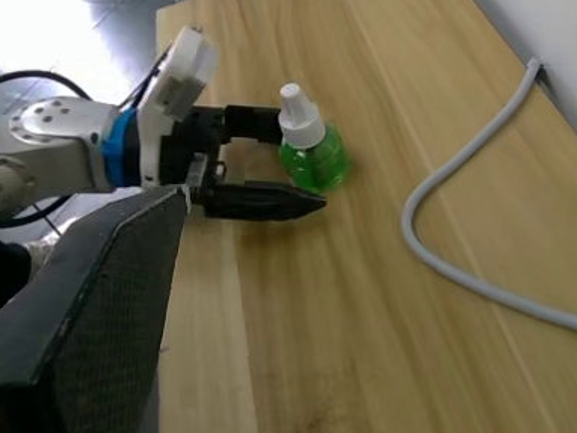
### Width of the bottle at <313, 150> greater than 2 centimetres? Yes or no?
yes

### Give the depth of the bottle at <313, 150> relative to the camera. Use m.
0.398 metres

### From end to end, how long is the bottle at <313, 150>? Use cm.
7.1 centimetres

